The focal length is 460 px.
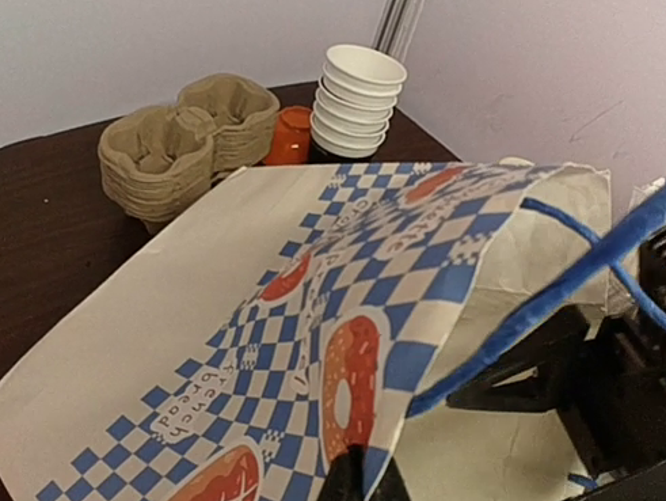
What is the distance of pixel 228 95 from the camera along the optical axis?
53.1 centimetres

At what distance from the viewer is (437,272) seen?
4.02 inches

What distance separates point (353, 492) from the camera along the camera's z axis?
7.5 cm

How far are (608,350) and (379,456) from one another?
0.18 meters

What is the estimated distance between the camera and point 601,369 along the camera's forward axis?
0.670 feet

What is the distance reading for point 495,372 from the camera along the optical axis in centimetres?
20.4

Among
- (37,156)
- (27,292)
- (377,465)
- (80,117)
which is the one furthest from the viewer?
(80,117)

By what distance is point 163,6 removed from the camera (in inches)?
21.04

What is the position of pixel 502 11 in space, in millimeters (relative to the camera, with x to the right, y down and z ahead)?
(276, -394, 645)

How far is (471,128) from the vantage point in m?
0.78

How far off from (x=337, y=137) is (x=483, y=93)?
0.39 meters

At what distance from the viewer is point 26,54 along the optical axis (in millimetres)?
455

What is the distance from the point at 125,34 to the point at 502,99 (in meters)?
0.60

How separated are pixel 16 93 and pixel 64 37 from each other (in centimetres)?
9.7

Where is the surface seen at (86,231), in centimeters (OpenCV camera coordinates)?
(-27.3, -1.9, 45.4)

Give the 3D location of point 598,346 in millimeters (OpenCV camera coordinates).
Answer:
(140, 52, 210)

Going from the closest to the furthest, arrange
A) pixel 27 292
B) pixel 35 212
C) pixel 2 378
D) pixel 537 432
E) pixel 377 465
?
pixel 377 465
pixel 537 432
pixel 2 378
pixel 27 292
pixel 35 212

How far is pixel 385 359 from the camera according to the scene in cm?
9.2

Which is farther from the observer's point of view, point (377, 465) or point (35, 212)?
point (35, 212)

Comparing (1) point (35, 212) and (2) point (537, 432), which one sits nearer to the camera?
(2) point (537, 432)

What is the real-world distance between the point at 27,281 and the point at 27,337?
66mm

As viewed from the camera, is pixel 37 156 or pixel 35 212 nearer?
pixel 35 212

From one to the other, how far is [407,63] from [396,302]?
83.7cm
